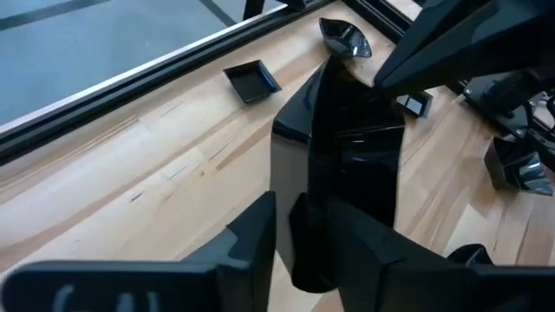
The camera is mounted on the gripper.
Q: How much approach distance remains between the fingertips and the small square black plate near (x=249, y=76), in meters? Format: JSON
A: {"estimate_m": 0.327}
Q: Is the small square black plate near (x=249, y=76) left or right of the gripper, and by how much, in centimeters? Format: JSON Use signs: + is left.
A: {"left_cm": 5.5}
